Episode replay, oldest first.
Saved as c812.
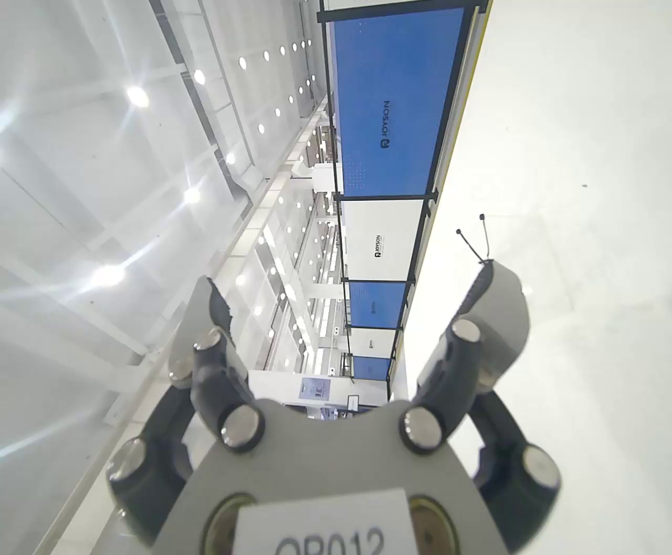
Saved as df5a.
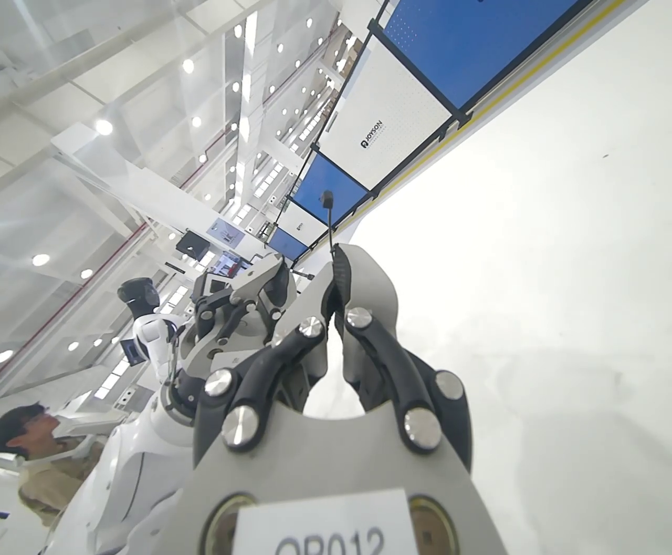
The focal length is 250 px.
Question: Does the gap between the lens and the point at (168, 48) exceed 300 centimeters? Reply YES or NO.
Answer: YES

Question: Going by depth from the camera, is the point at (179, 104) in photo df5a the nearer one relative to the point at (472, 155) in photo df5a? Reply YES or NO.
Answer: NO

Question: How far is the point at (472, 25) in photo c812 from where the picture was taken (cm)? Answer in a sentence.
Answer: Measured from the camera, the point at (472, 25) in photo c812 is 160 centimeters away.

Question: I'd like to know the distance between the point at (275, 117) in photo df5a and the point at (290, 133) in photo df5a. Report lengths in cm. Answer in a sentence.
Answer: Taking depth into account, the point at (275, 117) in photo df5a and the point at (290, 133) in photo df5a are 58 centimeters apart.

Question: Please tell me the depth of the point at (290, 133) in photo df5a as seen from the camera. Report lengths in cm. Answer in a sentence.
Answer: From the look of it, the point at (290, 133) in photo df5a is 646 centimeters from the camera.

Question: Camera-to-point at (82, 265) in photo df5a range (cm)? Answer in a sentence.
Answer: Seen from the camera, the point at (82, 265) in photo df5a lies at a depth of 521 centimeters.

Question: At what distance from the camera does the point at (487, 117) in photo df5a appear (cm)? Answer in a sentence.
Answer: The point at (487, 117) in photo df5a lies at roughly 176 centimeters from the camera.

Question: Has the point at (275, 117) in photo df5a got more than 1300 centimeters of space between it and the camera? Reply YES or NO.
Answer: NO

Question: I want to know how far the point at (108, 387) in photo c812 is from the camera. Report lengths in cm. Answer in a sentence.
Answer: The distance between the camera and the point at (108, 387) in photo c812 comes out to 396 centimeters.

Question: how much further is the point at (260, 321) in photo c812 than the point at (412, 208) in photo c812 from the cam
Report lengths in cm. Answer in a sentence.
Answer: The point at (260, 321) in photo c812 is more remote from the camera than the point at (412, 208) in photo c812 by 455 centimeters.

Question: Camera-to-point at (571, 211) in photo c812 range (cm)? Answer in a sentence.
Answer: The point at (571, 211) in photo c812 lies at roughly 18 centimeters from the camera.

